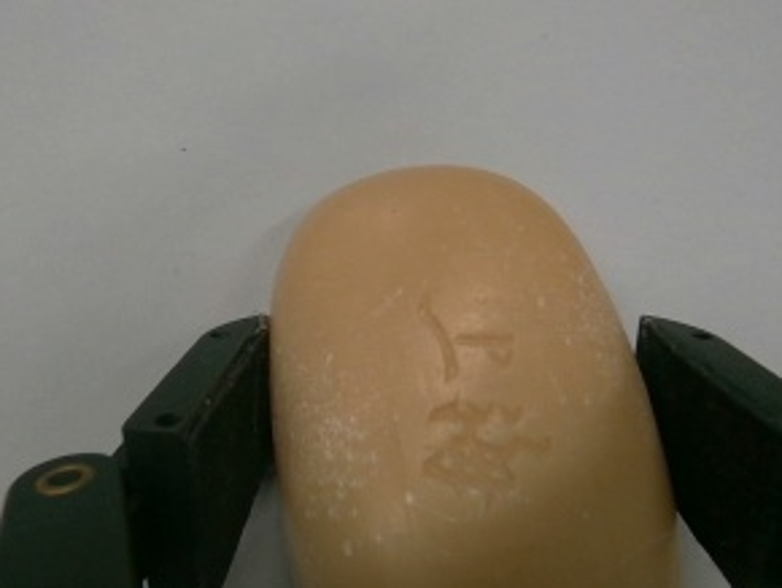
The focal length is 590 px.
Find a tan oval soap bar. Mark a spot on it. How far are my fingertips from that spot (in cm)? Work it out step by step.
Where the fingertips would meet: pixel (441, 362), depth ≈ 11.4 cm
Tan oval soap bar: pixel (473, 462), depth ≈ 6.8 cm
Forward = object depth - fingertip depth = 6.8 - 11.4 = -4.6 cm
Right of the fingertips ≈ 0.0 cm
Down from the fingertips ≈ 0.9 cm
Distance = sqrt(forward^2 + right^2 + down^2) = sqrt((-4.6)^2 + 0.0^2 + 0.9^2) = 4.7 cm
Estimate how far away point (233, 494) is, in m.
0.075
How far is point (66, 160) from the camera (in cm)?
12.6
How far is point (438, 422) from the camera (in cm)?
7.0
